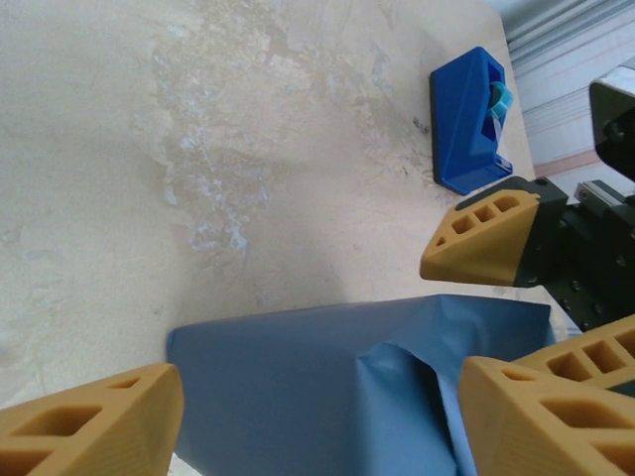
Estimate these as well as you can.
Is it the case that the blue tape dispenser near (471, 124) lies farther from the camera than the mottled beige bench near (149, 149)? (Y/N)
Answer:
Y
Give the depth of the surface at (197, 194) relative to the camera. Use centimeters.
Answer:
25.5 centimeters
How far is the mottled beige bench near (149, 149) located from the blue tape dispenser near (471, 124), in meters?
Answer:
0.334 meters
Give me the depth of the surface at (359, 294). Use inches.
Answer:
13.0 inches
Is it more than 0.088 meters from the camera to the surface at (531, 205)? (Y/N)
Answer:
Y
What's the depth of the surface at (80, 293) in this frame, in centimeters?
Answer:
20.2 centimeters
